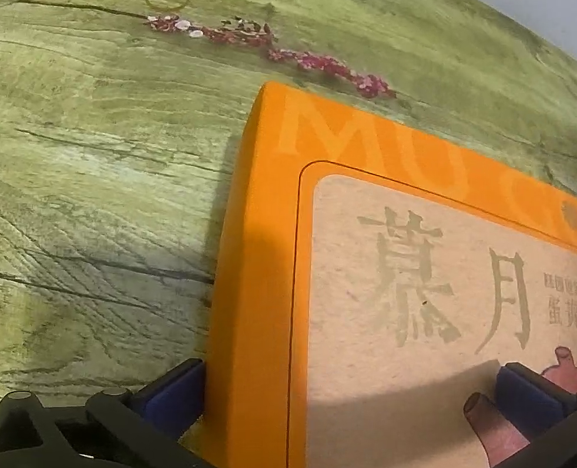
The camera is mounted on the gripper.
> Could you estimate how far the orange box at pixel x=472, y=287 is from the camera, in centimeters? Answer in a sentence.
Seen from the camera, the orange box at pixel x=472, y=287 lies at a depth of 16.0 cm.
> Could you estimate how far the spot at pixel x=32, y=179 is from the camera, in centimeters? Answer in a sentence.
Seen from the camera, the spot at pixel x=32, y=179 lies at a depth of 19.2 cm.
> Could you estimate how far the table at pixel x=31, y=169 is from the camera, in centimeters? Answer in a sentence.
Seen from the camera, the table at pixel x=31, y=169 lies at a depth of 19.3 cm.
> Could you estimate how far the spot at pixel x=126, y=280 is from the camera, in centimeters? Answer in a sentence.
Seen from the camera, the spot at pixel x=126, y=280 lies at a depth of 18.9 cm.
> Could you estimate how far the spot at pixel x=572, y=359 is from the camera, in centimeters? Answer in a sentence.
Seen from the camera, the spot at pixel x=572, y=359 lies at a depth of 15.8 cm.
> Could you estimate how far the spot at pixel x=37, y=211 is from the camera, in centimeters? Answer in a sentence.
Seen from the camera, the spot at pixel x=37, y=211 lies at a depth of 18.8 cm.
